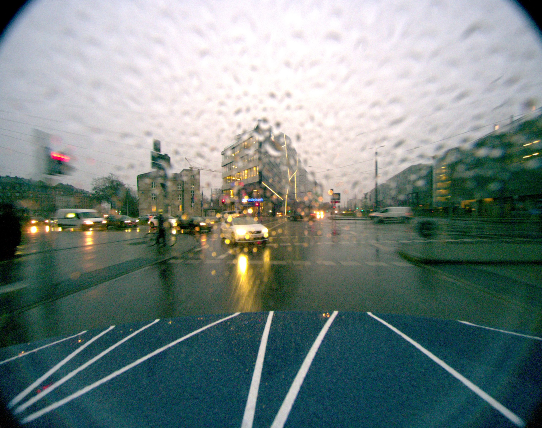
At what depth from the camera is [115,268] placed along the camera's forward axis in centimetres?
618

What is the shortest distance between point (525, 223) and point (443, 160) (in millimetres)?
79372

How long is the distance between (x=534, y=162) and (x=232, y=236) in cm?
7143

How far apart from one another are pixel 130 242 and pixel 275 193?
40.1 m

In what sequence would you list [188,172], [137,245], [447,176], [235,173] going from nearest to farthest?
1. [137,245]
2. [235,173]
3. [188,172]
4. [447,176]

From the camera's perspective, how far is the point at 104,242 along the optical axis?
37.6ft

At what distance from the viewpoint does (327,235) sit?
490 inches

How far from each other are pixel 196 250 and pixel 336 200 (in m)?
36.1

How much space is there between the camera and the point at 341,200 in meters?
40.4

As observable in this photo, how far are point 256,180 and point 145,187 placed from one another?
36.0m

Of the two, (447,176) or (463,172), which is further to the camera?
(447,176)

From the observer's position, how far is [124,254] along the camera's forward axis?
319 inches

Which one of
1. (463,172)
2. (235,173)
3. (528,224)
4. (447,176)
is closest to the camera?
(528,224)

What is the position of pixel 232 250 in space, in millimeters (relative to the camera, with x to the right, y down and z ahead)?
(-2080, 1783, 9920)

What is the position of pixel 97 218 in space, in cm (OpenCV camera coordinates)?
(-2040, 27, 2229)

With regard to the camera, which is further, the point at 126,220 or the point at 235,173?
the point at 235,173

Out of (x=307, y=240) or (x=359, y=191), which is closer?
(x=307, y=240)

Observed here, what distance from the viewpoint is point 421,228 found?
20.5 feet

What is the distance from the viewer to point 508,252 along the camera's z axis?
20.9 ft

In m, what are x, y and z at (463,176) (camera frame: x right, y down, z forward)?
(67.01, -13.80, 66.51)

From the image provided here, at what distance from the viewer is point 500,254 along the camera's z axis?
608cm

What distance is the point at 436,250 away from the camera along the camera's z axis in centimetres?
693

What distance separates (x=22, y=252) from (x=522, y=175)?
79.0 m
